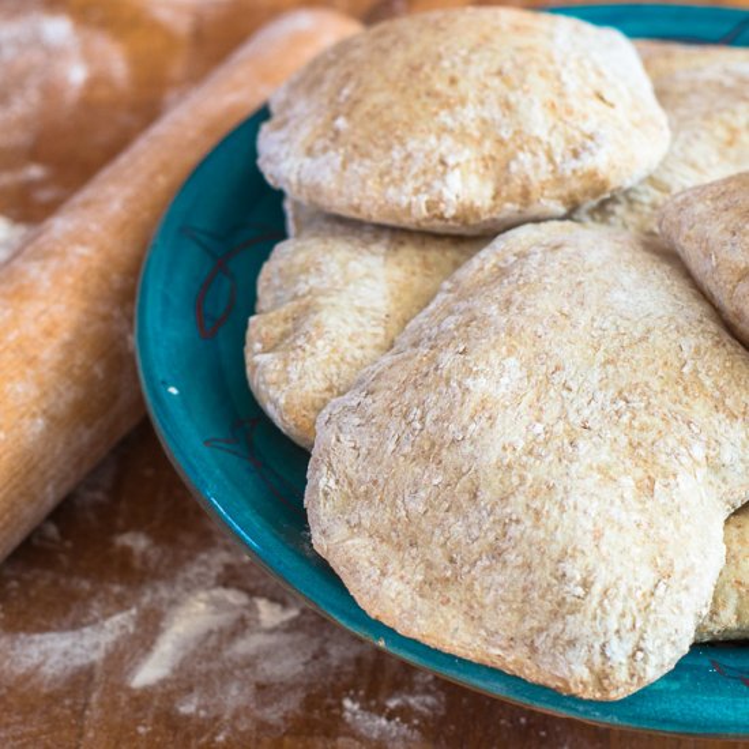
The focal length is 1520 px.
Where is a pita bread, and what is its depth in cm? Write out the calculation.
Location: (466, 123)
Endpoints: (258, 143), (658, 106)
Apparent size = sqrt((658 - 258)**2 + (143 - 106)**2) = 402 px
Physical size ~ 13.5 cm
Depth = focal length * physical size / apparent size = 1520 * 13.5 / 402 = 51.0 cm
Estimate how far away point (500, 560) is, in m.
0.426
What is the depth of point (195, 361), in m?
0.530
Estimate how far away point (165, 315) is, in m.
0.543
